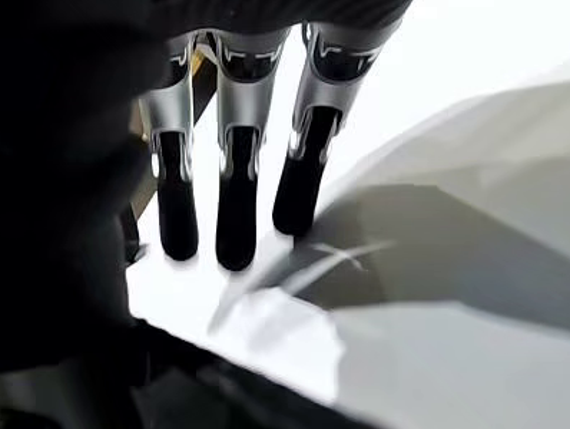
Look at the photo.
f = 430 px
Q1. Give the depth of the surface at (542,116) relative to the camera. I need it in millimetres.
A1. Roughly 114 mm

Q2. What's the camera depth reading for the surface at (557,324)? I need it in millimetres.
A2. Roughly 77 mm

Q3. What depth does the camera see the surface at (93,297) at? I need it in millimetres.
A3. Roughly 59 mm

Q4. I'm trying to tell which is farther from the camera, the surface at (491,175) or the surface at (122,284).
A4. The surface at (491,175)

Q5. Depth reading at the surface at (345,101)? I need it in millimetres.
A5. Roughly 135 mm

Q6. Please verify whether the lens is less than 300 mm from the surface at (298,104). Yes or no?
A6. Yes

